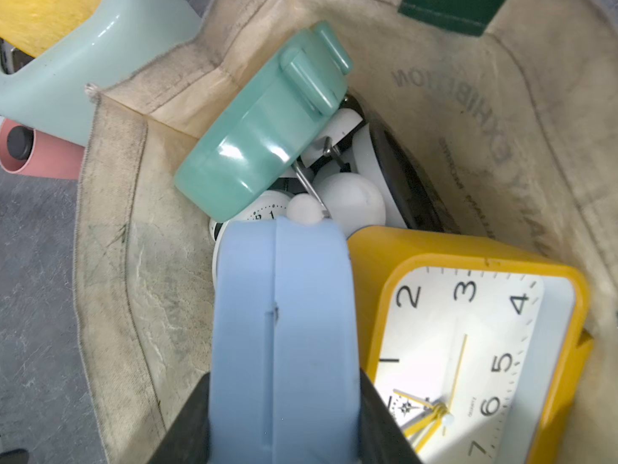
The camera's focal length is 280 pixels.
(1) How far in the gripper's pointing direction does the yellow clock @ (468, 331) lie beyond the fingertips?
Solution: 3.0 cm.
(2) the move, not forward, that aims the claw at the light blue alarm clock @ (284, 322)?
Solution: Right: 0.0 cm and up: 3.3 cm.
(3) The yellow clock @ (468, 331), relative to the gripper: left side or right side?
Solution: Right.
